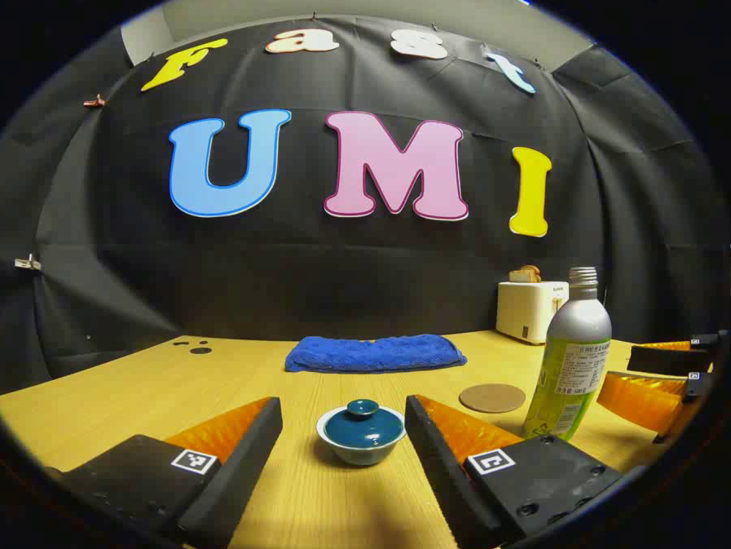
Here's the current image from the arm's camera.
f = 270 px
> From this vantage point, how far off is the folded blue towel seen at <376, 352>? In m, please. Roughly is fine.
0.49m
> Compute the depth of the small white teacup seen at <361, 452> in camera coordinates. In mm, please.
159mm
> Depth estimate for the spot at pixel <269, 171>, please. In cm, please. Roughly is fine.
54cm
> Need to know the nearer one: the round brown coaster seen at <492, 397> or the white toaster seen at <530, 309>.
The round brown coaster
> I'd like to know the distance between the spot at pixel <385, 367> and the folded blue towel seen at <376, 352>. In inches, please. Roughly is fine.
2in
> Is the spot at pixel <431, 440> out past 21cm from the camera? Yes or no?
No
